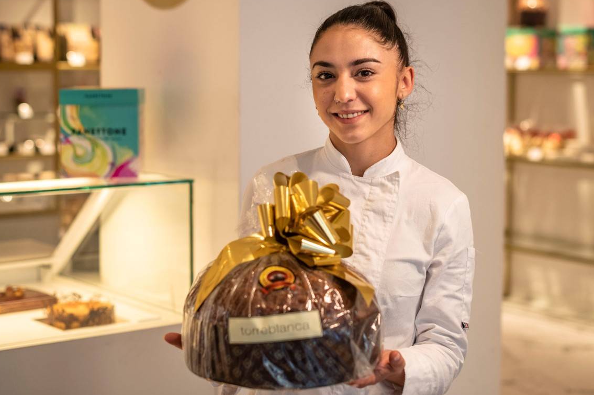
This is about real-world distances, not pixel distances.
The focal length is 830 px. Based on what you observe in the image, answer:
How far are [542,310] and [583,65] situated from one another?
1.43 m

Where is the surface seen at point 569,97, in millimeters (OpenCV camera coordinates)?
(1570, -574, 4760)

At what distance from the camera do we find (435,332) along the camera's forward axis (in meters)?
1.39

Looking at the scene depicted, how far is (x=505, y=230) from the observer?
5.19 m

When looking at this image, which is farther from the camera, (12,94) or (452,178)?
(12,94)

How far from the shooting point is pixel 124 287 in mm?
2076

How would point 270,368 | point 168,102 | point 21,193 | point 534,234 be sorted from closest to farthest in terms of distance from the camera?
point 270,368 → point 21,193 → point 168,102 → point 534,234

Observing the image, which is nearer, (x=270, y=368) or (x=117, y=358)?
(x=270, y=368)

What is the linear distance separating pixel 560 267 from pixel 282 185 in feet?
13.0

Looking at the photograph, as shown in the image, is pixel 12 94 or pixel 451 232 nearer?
pixel 451 232

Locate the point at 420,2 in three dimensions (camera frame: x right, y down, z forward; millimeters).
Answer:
(327, -517, 2187)

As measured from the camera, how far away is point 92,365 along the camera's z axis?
6.24ft

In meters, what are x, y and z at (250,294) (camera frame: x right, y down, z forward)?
(-0.06, 0.14, 1.15)

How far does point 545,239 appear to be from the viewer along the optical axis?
4.96 m

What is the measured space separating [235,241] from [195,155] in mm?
895

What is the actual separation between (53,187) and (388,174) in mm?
786

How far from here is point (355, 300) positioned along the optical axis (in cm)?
120

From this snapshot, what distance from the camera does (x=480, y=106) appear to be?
2.34 meters

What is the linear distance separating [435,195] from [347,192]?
0.16m

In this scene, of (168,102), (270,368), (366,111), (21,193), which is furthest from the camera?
(168,102)

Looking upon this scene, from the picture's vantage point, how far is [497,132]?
2396 mm

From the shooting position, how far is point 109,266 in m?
2.07

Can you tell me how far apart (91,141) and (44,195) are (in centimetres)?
29
